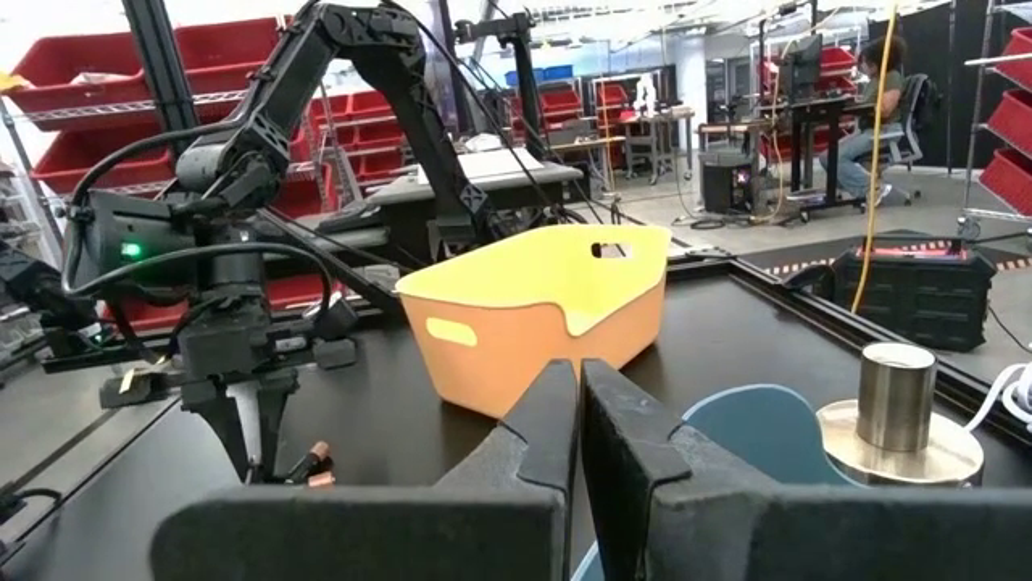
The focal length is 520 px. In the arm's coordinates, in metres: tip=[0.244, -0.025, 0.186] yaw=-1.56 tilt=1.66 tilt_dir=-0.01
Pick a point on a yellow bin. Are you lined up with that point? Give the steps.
Yellow bin: pixel (524, 304)
Where the gripper would land if it went straight down: below the image
Offset right in the image ≈ -0.013 m
Offset up in the image ≈ 0.289 m
Image right, in the arm's axes = (cos(yaw), sin(yaw)) = (cos(-1.56), sin(-1.56)) = (0.011, -1.000)
Image up, in the arm's axes = (-sin(yaw), cos(yaw)) = (1.000, 0.011)
Move = offset right × image right + offset up × image up = -0.013 × (0.011, -1.000) + 0.289 × (1.000, 0.011) = (0.289, 0.016) m
Goal = tip + move = (0.244, -0.025) + (0.289, 0.016) = (0.533, -0.009) m
Distance to move = √(0.289² + 0.016²) = 0.289 m
Lined up (within 0.02 m)? 0.289 ≥ 0.02, so no
